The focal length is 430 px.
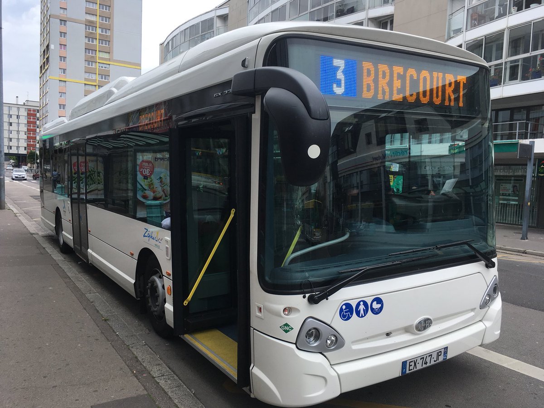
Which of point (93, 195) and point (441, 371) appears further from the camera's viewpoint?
point (93, 195)

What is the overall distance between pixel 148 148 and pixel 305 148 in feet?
9.66

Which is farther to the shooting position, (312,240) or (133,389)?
(133,389)

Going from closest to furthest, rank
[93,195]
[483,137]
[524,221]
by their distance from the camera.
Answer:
[483,137]
[93,195]
[524,221]

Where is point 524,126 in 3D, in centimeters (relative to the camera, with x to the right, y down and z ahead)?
(1078, -332, 1855)

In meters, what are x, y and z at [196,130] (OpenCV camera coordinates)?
(-0.72, -0.70, 4.15)

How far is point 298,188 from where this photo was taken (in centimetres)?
283

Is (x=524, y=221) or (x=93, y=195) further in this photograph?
(x=524, y=221)

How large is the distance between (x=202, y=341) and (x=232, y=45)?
264 centimetres

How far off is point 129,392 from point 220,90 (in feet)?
8.79

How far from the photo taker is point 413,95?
3.25 meters

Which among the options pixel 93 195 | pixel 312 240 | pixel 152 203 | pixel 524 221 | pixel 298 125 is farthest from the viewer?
pixel 524 221

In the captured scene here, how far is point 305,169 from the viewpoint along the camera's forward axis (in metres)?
2.42

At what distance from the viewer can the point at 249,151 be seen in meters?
3.12

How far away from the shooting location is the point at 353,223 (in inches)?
119

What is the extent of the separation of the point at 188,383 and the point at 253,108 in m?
2.55

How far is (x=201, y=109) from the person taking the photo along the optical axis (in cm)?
377

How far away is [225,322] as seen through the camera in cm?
438

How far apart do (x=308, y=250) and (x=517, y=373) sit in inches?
108

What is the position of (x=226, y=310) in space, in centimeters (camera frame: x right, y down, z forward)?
(-46, 108, 442)

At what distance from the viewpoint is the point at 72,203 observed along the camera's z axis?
28.1ft

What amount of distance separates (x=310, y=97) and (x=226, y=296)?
264 cm

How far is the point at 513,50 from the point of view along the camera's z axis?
17734 mm
